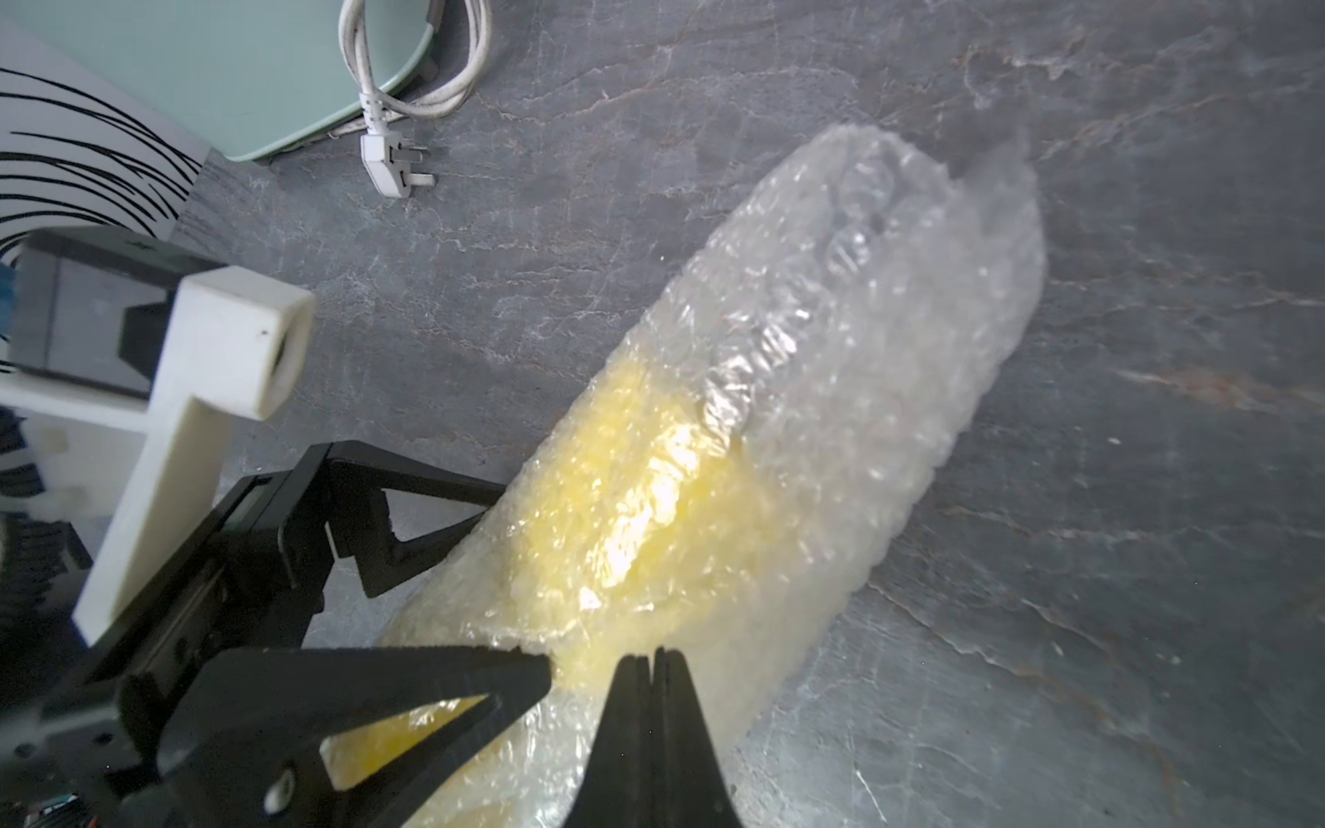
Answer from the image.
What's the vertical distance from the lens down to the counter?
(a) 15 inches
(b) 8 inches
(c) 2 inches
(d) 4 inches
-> b
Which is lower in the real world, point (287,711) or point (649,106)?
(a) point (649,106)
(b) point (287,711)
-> a
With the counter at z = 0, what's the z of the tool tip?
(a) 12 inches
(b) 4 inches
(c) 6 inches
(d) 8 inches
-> b
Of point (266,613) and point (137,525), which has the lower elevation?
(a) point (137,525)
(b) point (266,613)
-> b
